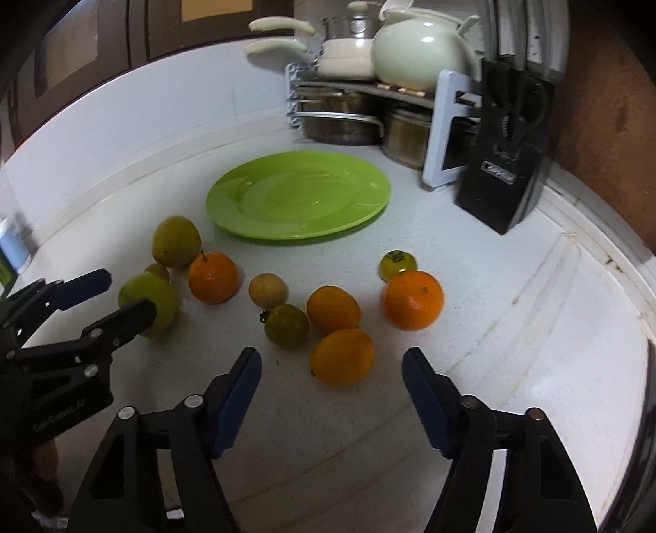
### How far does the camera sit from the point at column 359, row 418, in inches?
5.3

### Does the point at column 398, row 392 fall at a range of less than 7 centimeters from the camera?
No.

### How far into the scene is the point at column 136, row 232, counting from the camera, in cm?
26.3

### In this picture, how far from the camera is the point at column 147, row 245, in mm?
244

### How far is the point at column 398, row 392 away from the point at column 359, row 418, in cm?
3.0

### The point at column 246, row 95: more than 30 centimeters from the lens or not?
Yes.

